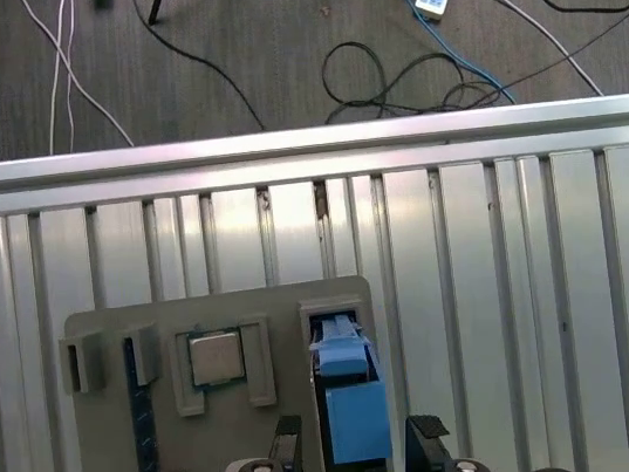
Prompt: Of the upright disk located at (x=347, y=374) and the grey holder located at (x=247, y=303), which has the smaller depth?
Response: The upright disk is closer.

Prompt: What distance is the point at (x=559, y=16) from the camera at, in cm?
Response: 121.2 centimeters.

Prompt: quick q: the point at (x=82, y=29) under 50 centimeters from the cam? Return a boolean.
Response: false

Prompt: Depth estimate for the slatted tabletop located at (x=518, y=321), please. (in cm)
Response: Approximately 31.9 centimeters.

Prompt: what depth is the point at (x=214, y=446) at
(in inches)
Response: The point at (x=214, y=446) sits about 12.0 inches away.

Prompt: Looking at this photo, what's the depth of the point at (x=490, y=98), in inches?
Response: 47.1 inches or so.

